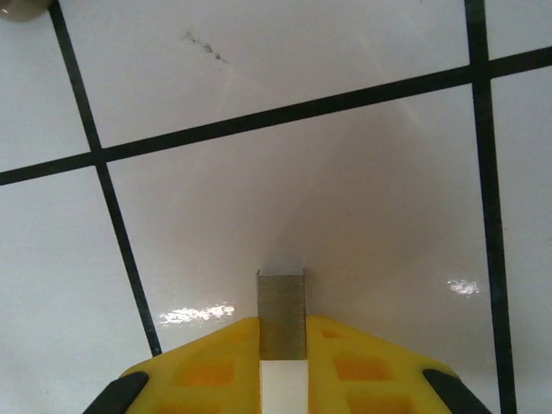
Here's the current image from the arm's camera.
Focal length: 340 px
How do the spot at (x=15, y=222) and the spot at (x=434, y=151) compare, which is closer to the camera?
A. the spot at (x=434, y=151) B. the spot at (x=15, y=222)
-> A. the spot at (x=434, y=151)
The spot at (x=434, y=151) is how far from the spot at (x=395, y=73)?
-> 0.8 in
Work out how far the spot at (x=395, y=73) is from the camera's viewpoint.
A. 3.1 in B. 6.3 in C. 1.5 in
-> A. 3.1 in
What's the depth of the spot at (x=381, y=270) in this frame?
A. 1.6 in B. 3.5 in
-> B. 3.5 in
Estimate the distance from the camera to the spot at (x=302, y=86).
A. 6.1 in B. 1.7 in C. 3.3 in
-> C. 3.3 in
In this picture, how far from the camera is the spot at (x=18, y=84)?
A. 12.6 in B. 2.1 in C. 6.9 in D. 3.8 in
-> D. 3.8 in
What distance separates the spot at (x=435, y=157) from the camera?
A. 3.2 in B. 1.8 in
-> A. 3.2 in
